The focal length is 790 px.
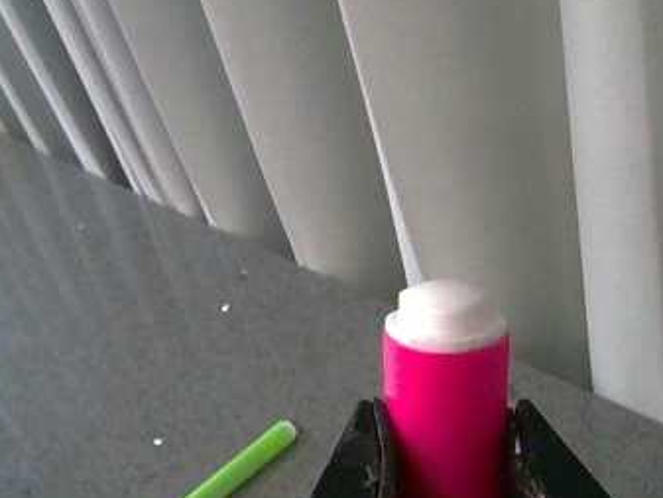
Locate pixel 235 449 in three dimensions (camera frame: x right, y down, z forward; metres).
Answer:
(-0.064, 0.133, 0.520)

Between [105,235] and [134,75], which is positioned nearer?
[134,75]

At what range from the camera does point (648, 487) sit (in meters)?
0.419

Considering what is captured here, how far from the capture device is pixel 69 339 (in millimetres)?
691

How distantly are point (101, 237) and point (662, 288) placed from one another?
2.008ft

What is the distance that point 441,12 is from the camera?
413mm

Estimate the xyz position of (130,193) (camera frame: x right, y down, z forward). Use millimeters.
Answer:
(-232, -63, 915)

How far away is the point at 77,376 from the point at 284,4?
1.111 feet

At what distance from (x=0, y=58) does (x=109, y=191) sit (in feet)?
0.780

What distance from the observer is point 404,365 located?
8.9cm

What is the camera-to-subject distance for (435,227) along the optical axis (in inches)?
20.08

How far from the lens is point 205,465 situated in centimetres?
51.5

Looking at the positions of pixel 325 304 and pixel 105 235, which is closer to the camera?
pixel 325 304

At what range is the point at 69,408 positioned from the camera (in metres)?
0.606

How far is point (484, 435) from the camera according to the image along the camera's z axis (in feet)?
0.292

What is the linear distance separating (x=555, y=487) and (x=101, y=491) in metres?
0.496

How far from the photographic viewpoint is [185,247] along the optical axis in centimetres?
77.1

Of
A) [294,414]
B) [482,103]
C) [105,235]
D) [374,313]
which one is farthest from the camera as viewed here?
[105,235]

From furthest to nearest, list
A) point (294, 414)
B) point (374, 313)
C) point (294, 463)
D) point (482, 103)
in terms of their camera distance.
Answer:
point (374, 313)
point (294, 414)
point (294, 463)
point (482, 103)

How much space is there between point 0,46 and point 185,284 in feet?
1.594

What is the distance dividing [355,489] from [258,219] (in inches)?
26.21

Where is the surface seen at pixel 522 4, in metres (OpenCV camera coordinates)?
(0.099, -0.127, 0.405)

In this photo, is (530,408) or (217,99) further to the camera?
(217,99)
